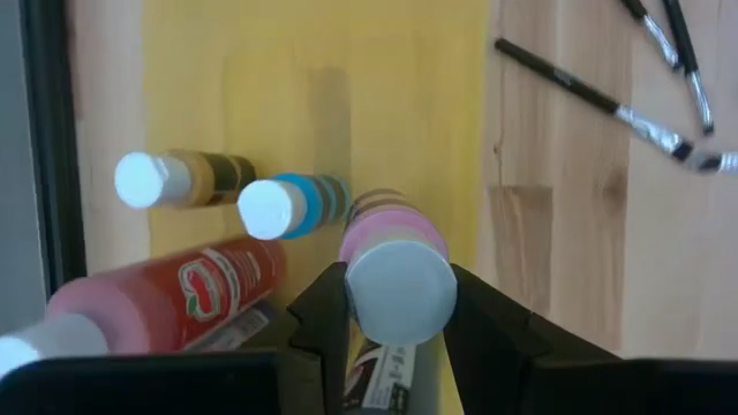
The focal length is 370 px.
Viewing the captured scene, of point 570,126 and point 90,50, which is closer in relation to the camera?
point 570,126

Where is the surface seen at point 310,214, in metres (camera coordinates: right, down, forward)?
(-0.030, 0.002, 0.183)

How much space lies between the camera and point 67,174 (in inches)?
11.55

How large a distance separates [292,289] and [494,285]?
0.142 m

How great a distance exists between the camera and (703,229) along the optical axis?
0.225 metres

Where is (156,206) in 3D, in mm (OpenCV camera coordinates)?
(-105, -2, 181)

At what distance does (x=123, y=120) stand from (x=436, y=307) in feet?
0.987

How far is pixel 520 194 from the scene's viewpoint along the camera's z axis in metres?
0.242

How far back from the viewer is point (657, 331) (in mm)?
234

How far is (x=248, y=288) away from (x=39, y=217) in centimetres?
20.9

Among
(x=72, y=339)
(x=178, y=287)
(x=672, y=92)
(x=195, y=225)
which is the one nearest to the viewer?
(x=72, y=339)

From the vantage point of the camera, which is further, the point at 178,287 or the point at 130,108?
the point at 130,108

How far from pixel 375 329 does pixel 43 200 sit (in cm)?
33.0

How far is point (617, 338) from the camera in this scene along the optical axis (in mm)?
239

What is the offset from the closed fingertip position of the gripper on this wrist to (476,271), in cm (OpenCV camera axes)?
(6.1, 2.1, 14.1)

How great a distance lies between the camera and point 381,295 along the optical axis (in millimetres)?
92

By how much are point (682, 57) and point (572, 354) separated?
24.8 cm

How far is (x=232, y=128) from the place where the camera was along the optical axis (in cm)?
27.2

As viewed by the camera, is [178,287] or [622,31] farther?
[622,31]

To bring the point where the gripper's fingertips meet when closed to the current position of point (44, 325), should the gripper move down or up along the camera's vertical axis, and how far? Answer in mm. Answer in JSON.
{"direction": "down", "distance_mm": 20}

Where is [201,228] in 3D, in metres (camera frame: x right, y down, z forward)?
(-0.129, 0.013, 0.283)

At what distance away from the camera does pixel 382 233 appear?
0.101 m

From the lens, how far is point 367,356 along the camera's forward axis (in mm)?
192

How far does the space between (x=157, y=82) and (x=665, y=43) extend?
0.343m

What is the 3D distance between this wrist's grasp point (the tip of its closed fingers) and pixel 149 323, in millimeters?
105

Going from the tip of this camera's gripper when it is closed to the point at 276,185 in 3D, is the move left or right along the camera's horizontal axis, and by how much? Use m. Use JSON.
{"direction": "left", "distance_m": 0.052}

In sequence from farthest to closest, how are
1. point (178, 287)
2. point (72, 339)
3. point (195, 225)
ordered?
point (195, 225) → point (178, 287) → point (72, 339)
